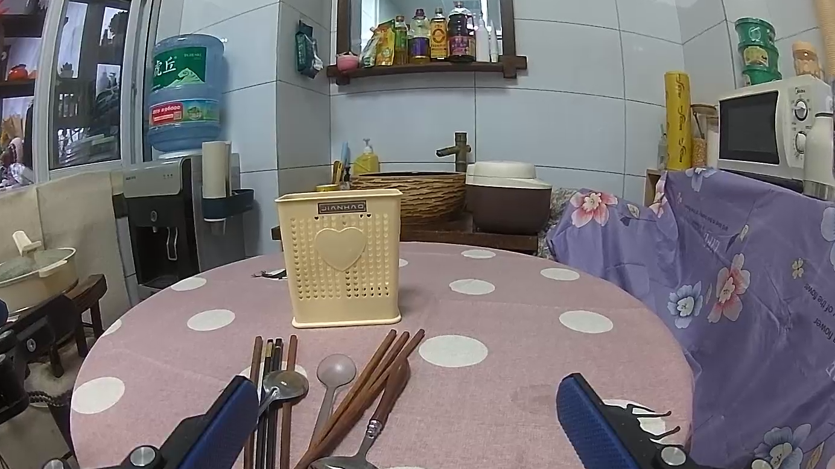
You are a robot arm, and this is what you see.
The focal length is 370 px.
### Before I do anything, I need to know how wide the cream perforated utensil holder is.
Close to 130 millimeters.

### depth of the brown handle
Maybe 295 millimeters.

### Please estimate how far the small metal spoon @ (283, 385) lies from the basket basin @ (415, 194).
The distance is about 797 millimeters.

### which of the pale plastic spoon @ (335, 373) and the round pink dotted table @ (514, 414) does the camera see from farther away
The pale plastic spoon is deeper.

